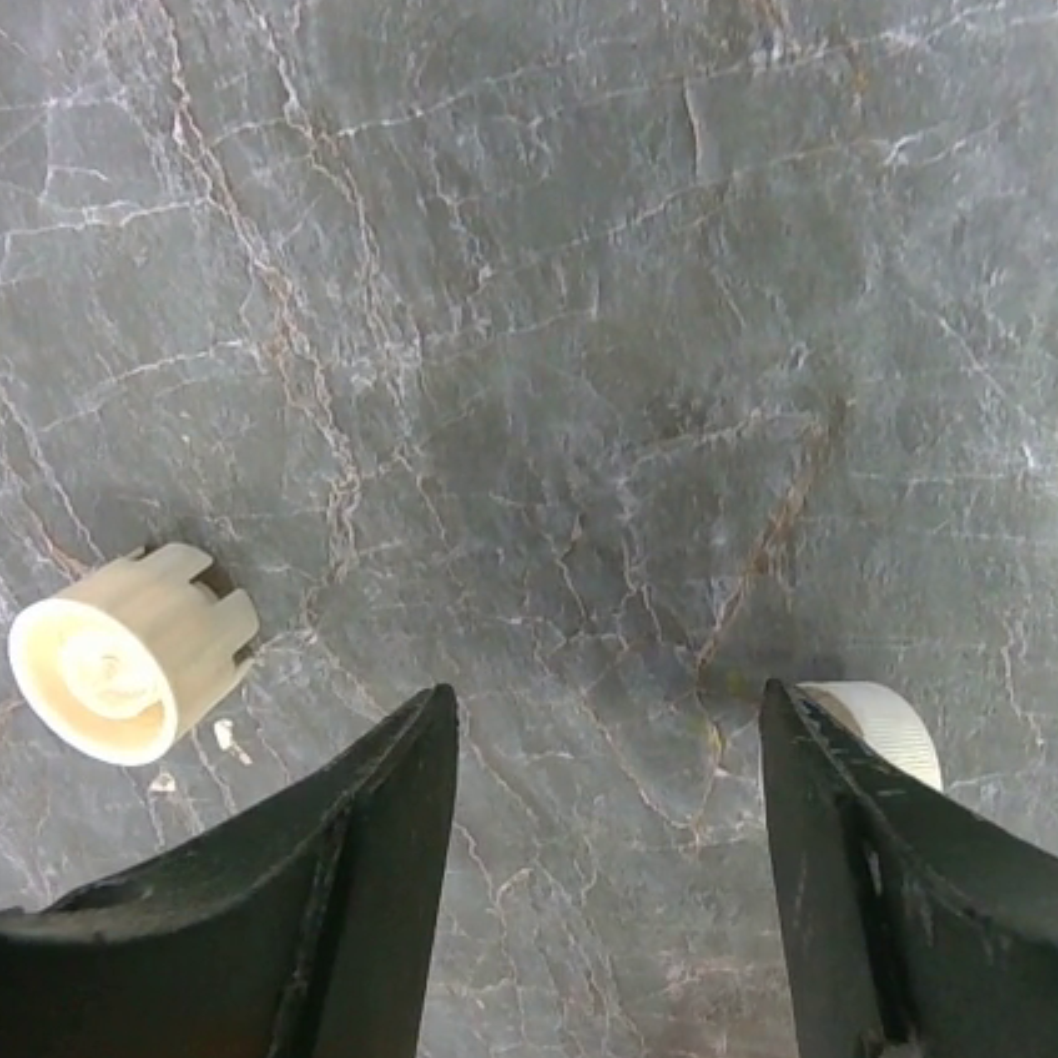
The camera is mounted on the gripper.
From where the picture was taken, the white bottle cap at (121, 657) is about 6.5 inches away.
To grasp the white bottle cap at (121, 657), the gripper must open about 1.4 inches.
